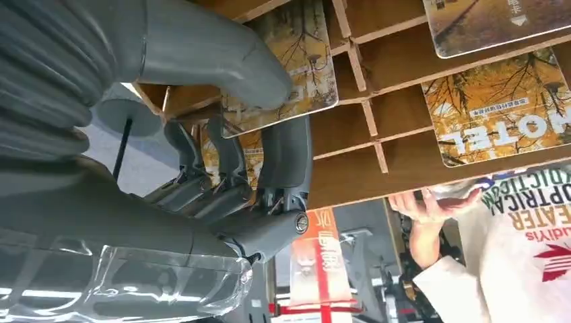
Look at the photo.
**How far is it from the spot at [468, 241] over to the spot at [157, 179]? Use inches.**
68.3 inches.

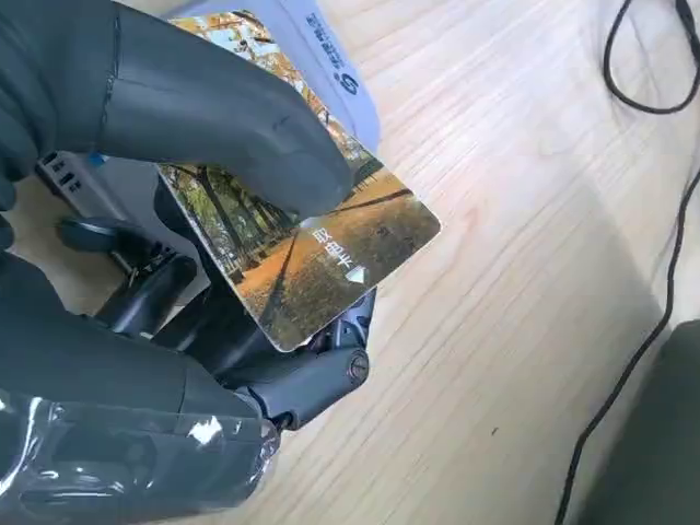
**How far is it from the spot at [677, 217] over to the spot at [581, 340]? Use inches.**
7.6 inches.

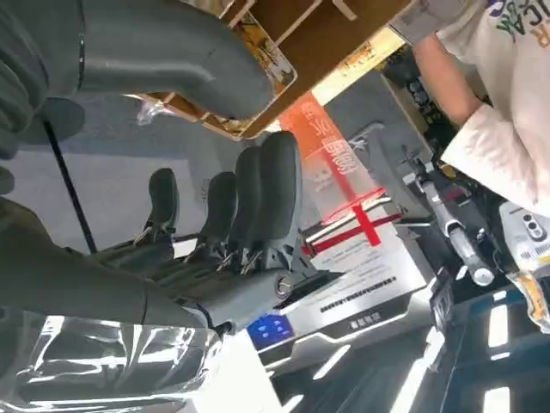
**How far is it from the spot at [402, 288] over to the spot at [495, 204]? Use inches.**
174.0 inches.

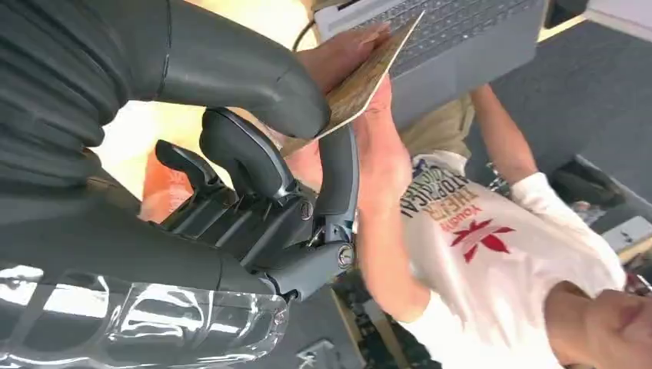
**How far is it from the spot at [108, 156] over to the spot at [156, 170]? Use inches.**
3.2 inches.

